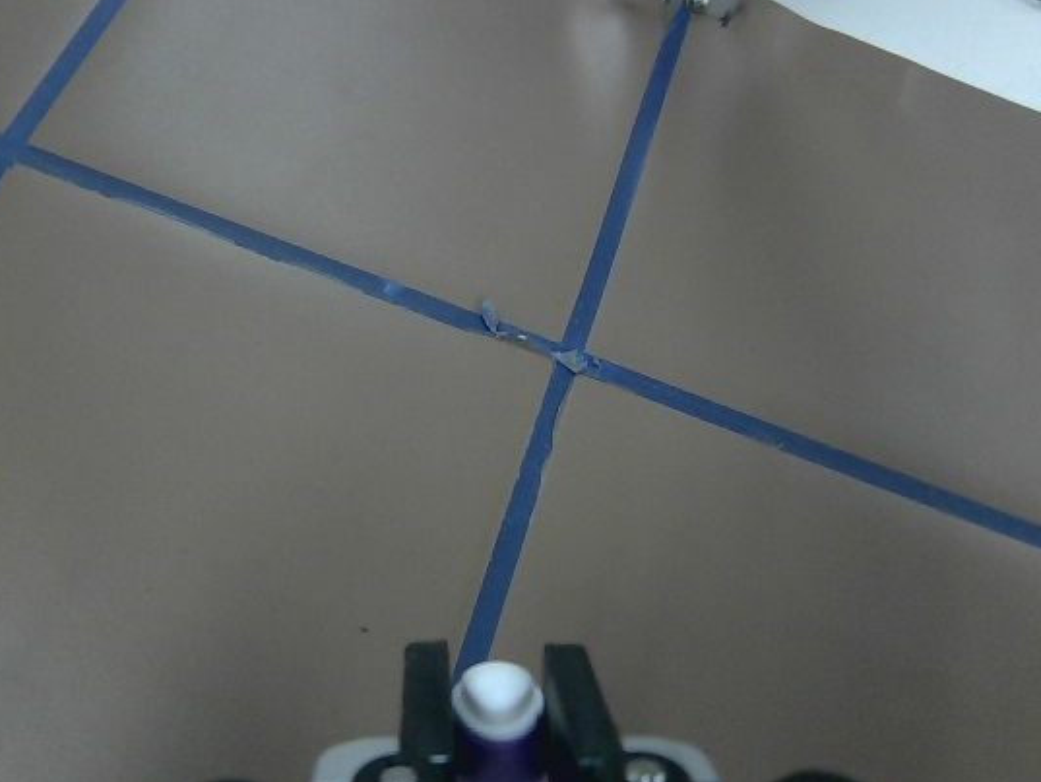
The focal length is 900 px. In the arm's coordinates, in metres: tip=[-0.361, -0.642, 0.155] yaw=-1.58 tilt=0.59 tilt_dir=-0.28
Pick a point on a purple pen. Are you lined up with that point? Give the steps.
Purple pen: at (495, 697)
Going straight down, the gripper lands at: (495, 698)
Error right in the image ≈ -0.004 m
Error up in the image ≈ -0.002 m
Image right, in the arm's axes = (cos(yaw), sin(yaw)) = (cos(-1.58), sin(-1.58)) = (-0.009, -1.000)
Image up, in the arm's axes = (-sin(yaw), cos(yaw)) = (1.000, -0.009)
Move = error right × image right + error up × image up = -0.004 × (-0.009, -1.000) + (-0.002) × (1.000, -0.009) = (-0.002, 0.004) m
New position = tip + move = (-0.361, -0.642) + (-0.002, 0.004) = (-0.363, -0.638) m
Distance to move = √((-0.002)² + 0.004²) = 0.004 m
Lined up (within 0.02 m)? 0.004 < 0.02, so yes
